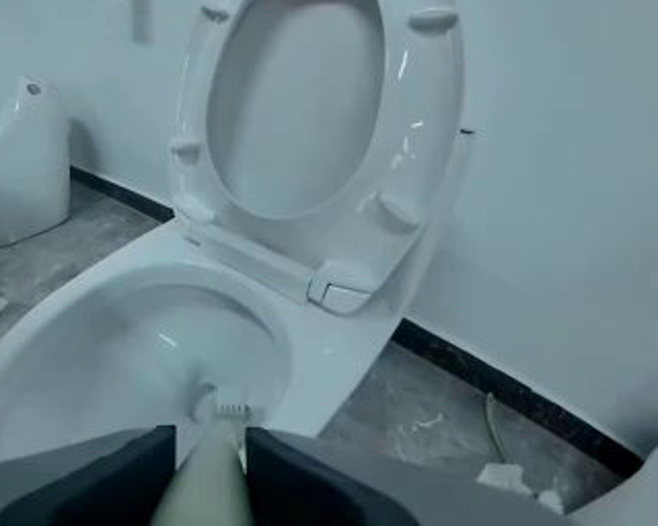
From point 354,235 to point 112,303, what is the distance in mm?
332

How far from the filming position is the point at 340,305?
374mm

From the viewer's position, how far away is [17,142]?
682 millimetres

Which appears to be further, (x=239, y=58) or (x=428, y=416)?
(x=428, y=416)

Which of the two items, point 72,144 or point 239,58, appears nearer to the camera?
point 239,58

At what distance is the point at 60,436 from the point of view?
0.819ft

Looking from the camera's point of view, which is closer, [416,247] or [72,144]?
[416,247]

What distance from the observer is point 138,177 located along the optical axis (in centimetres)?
105.9

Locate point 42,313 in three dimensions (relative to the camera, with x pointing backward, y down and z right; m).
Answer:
(-0.264, 0.060, -0.337)

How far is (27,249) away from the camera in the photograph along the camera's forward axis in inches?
32.94

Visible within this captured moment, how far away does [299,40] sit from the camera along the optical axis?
0.349 metres

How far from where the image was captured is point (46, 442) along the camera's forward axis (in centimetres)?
22.7

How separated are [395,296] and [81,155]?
1574 millimetres

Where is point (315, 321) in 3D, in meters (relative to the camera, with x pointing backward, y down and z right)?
(-0.375, 0.070, -0.014)

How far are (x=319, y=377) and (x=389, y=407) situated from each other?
1.698ft

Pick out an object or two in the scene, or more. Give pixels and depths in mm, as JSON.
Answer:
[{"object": "seat", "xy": [434, 95], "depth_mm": 281}, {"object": "white toilet bowl", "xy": [52, 354], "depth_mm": 263}]

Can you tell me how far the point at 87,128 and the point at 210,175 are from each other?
3.942 ft

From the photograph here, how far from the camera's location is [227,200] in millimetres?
379
